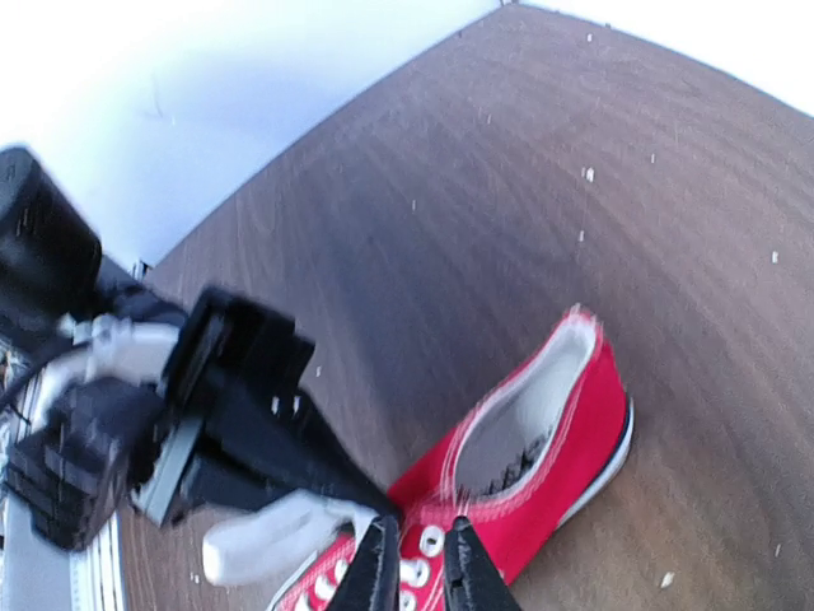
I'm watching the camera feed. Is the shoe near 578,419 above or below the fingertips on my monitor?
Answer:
In the picture, the shoe near 578,419 is above the fingertips.
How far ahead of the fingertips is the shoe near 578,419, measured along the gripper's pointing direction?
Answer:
Roughly 5.2 centimetres.
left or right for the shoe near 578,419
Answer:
Right, I think.
